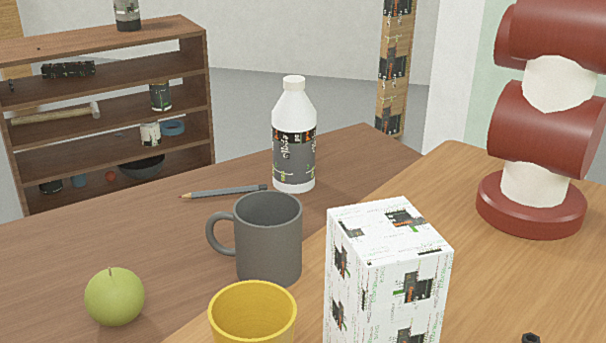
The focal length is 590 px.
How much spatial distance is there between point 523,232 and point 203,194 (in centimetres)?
43.7

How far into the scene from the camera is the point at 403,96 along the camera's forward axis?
2.912 meters

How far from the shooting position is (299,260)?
69.4 centimetres

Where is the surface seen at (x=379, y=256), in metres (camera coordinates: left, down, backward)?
(-0.052, 0.058, -0.411)

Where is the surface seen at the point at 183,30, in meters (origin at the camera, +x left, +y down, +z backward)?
(0.428, -0.503, -2.098)

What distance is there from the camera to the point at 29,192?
2204mm

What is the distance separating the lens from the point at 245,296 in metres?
0.532

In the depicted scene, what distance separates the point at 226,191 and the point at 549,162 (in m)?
0.432

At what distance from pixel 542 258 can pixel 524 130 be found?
0.158m

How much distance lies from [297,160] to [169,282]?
263 mm

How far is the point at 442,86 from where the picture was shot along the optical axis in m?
2.045

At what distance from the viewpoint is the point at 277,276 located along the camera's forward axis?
26.63 inches

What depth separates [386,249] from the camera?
418mm

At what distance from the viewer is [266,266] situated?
66.7 centimetres

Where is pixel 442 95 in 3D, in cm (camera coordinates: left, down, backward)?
(-47.2, -25.8, -205.6)

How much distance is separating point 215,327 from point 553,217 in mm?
484

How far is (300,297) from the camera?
677 millimetres
